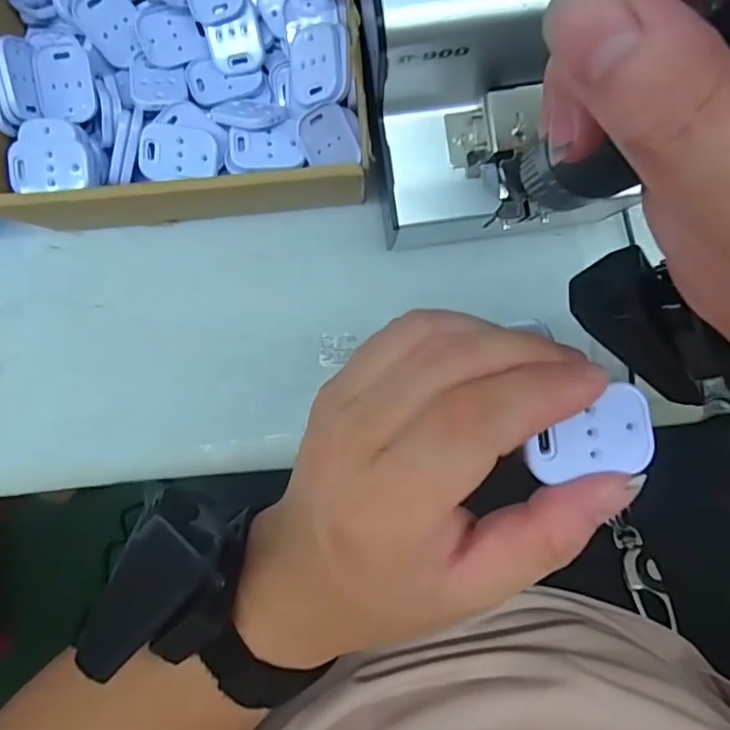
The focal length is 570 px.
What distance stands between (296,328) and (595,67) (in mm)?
256

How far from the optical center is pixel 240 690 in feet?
0.760

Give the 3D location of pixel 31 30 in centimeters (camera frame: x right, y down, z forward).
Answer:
(-18.2, -18.2, 29.2)

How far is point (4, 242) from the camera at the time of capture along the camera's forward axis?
1.075ft

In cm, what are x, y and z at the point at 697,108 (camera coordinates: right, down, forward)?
(5.8, -4.5, 9.4)

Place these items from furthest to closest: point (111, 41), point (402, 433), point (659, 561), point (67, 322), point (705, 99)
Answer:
point (659, 561) → point (67, 322) → point (111, 41) → point (402, 433) → point (705, 99)

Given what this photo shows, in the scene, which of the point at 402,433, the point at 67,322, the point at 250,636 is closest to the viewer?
the point at 402,433

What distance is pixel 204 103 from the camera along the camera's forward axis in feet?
0.967

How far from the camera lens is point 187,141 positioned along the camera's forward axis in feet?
0.919

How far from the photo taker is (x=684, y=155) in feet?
0.329

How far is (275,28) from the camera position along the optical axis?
0.951 feet

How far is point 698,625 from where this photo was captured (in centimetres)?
37.2

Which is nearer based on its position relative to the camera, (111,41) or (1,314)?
(111,41)

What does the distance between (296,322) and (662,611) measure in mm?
294

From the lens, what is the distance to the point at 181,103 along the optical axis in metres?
0.286

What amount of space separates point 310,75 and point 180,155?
0.080m

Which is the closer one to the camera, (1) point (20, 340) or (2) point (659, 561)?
(1) point (20, 340)

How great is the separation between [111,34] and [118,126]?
2.30 inches

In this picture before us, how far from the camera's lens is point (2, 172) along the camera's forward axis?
269 mm

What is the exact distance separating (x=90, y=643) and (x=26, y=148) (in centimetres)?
22.4

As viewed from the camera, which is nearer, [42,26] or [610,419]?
[610,419]

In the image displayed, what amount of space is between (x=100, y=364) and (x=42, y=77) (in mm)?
157

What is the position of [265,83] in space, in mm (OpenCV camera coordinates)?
(-56, -158, 304)
